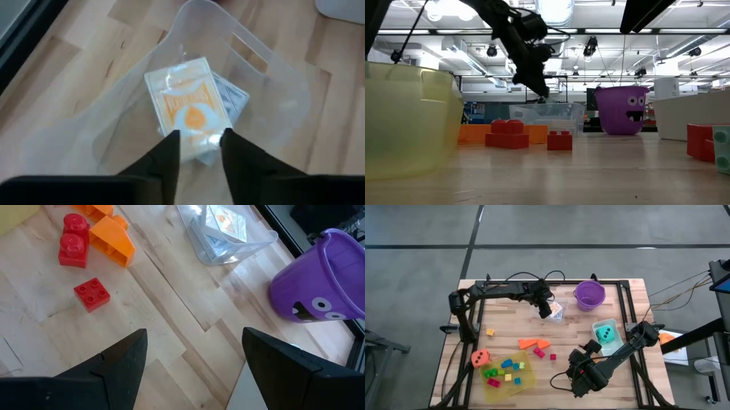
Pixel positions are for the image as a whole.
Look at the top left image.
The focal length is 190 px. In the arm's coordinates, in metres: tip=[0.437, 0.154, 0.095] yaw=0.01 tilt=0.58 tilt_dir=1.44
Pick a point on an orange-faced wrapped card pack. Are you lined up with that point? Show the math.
Orange-faced wrapped card pack: pixel (188, 108)
Going straight down, the gripper lands at: (189, 139)
Gap right in the picture: about -0.001 m
Gap up in the picture: about 0.029 m
Picture right, in the arm's axes = (cos(yaw), sin(yaw)) = (cos(0.01), sin(0.01)) = (1.000, 0.010)
Picture up, in the arm's axes = (-sin(yaw), cos(yaw)) = (-0.010, 1.000)
Move = gap right * picture right + gap up * picture up = -0.001 * (1.000, 0.010) + 0.029 * (-0.010, 1.000) = (-0.001, 0.029) m
Goal = tip + move = (0.437, 0.154) + (-0.001, 0.029) = (0.436, 0.183) m
Distance to move = sqrt((-0.001)^2 + 0.029^2) = 0.029 m
Lined up (within 0.02 m)? 0.029 >= 0.02, so no
